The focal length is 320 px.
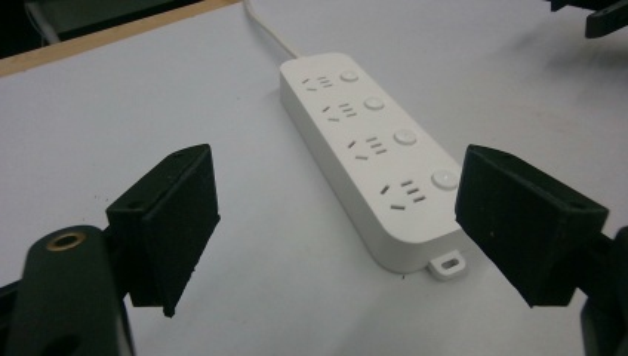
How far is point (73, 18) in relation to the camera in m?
1.200

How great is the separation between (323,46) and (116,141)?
0.814 feet

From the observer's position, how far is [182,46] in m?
0.382

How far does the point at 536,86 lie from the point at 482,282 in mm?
245

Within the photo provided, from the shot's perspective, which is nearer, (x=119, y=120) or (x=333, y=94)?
(x=333, y=94)

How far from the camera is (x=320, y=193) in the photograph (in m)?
0.222

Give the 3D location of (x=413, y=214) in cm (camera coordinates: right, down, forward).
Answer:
(5.3, 1.9, 17.2)

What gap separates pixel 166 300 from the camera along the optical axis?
0.075m

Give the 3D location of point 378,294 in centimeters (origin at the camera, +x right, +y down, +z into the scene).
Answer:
(3.5, 6.2, 17.3)

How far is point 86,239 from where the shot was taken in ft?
0.223

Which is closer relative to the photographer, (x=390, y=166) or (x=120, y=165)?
(x=390, y=166)

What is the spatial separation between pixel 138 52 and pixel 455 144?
0.359 metres

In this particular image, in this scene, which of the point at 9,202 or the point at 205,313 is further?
the point at 9,202

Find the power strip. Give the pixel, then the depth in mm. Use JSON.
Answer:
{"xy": [375, 152], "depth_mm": 206}

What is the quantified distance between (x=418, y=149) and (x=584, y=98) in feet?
0.730

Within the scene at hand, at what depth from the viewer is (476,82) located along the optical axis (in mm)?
327

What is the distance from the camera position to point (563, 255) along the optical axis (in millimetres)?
71

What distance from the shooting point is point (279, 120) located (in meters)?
0.279
